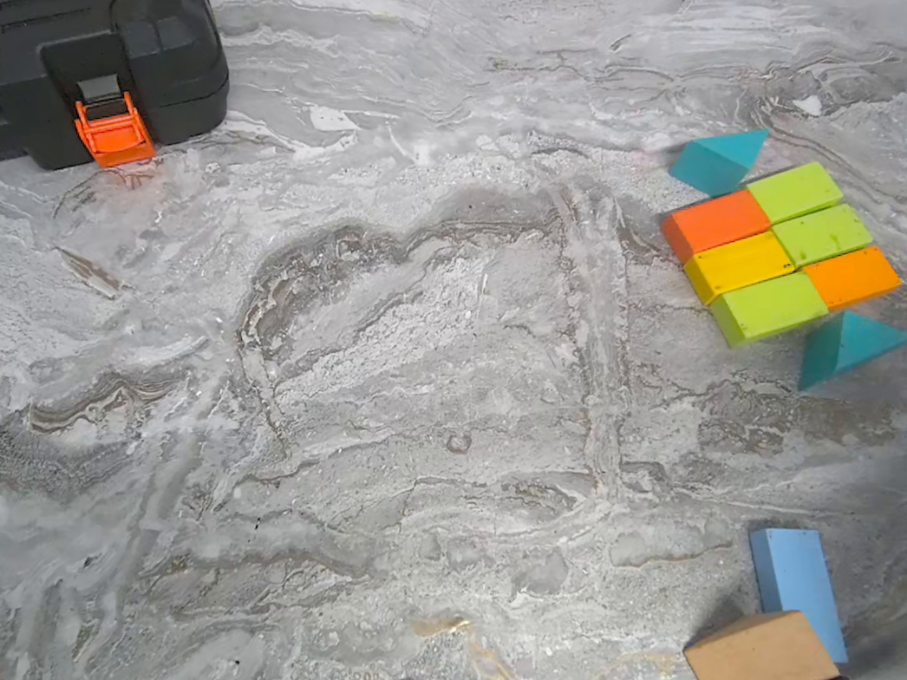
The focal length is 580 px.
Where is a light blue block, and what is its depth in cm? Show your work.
Location: (792, 572)
Edge pixels: (762, 605), (832, 589)
Apparent size = √((832 − 762)² + (605 − 589)²) = 72 px
Actual size ≈ 3.5 cm
Depth = focal length × actual size / apparent size = 580 × 3.5 / 72 = 28.2 cm
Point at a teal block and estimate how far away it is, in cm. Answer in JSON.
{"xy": [850, 340], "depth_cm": 32.9}
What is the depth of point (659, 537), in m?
0.314
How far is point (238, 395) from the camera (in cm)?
33.3
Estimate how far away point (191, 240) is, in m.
0.367
